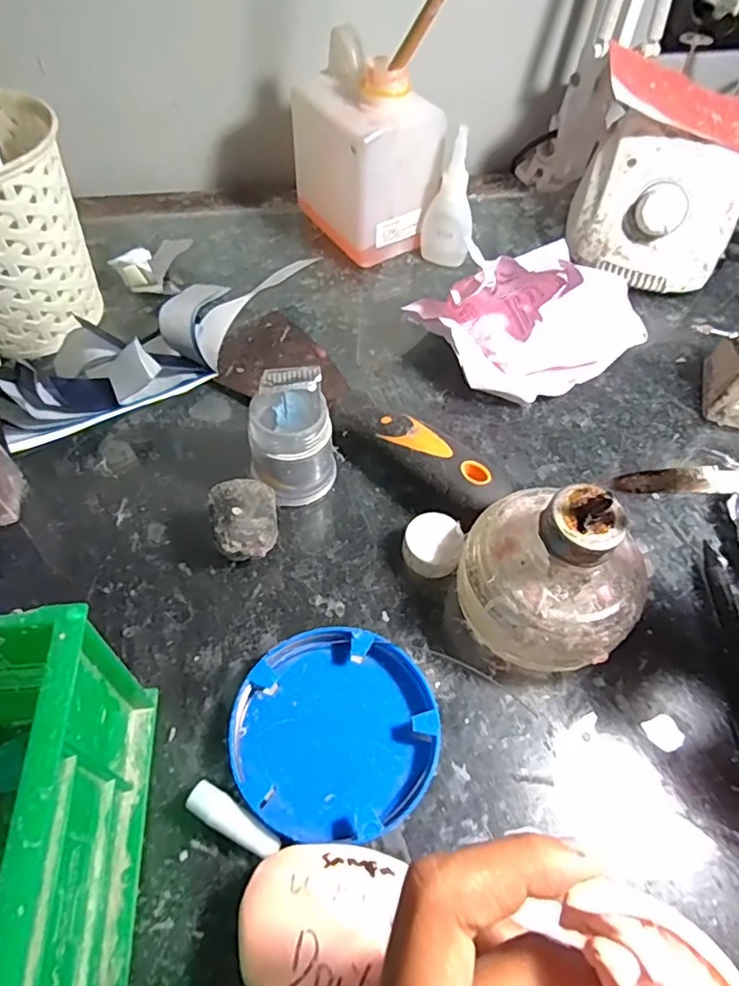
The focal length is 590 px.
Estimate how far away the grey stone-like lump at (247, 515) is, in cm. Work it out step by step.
Edges: (241, 478), (241, 562)
Actual size ≈ 3.9 cm
Apparent size = 562 - 478 = 84 px
Distance = focal length * actual size / apparent size = 590 * 3.9 / 84 = 27.4 cm
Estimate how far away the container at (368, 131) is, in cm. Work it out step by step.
Edges: (355, 32), (357, 265)
Actual size ≈ 16.1 cm
Apparent size = sqrt((357 - 355)^2 + (265 - 32)^2) = 233 px
Distance = focal length * actual size / apparent size = 590 * 16.1 / 233 = 40.8 cm
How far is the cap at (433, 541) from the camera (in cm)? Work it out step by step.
Edges: (433, 512), (433, 579)
Actual size ≈ 3.3 cm
Apparent size = 579 - 512 = 67 px
Distance = focal length * actual size / apparent size = 590 * 3.3 / 67 = 29.1 cm
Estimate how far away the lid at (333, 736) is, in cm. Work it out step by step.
Edges: (333, 627), (333, 842)
Actual size ≈ 8.6 cm
Apparent size = 842 - 627 = 215 px
Distance = focal length * actual size / apparent size = 590 * 8.6 / 215 = 23.6 cm
